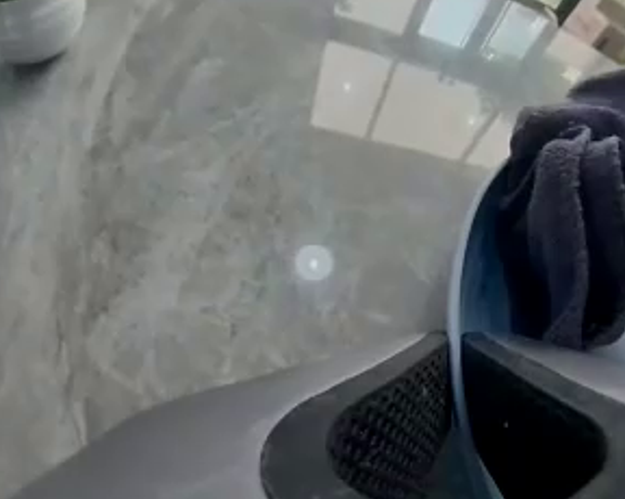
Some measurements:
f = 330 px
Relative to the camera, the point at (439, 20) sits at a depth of 261 millimeters.
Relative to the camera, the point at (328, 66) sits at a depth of 195 millimeters.
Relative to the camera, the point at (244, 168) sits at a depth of 154 millimeters.
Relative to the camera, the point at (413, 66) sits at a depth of 211 millimeters.
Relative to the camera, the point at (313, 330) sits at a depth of 128 millimeters.
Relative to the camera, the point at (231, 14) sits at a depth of 205 millimeters.
